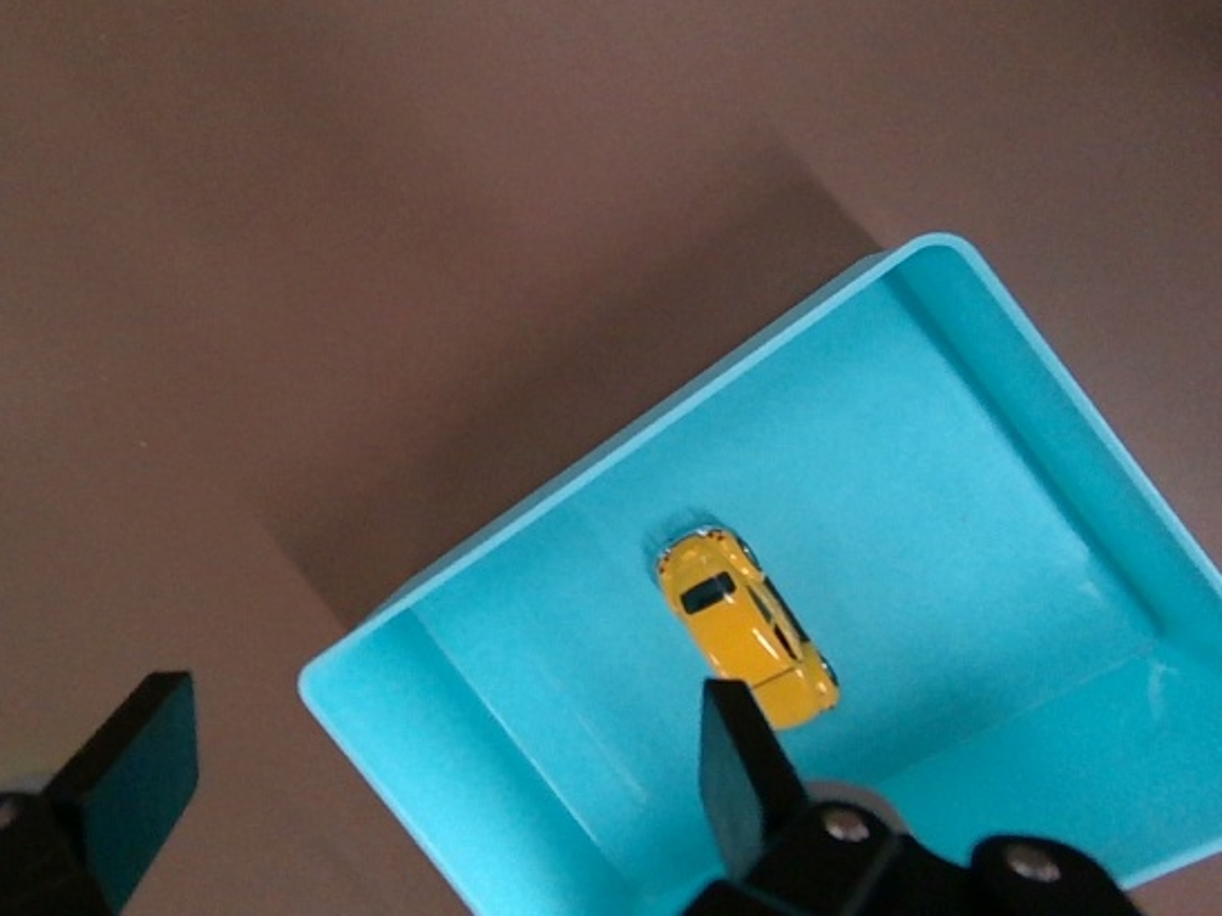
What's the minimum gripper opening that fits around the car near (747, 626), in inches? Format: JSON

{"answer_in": 1.8}

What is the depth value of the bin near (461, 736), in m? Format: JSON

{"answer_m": 0.437}

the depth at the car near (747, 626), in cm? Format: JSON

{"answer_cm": 39.1}

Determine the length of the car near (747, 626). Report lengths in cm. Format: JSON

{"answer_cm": 10.3}

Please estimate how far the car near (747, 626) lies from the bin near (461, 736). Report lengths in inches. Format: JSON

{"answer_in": 6.1}

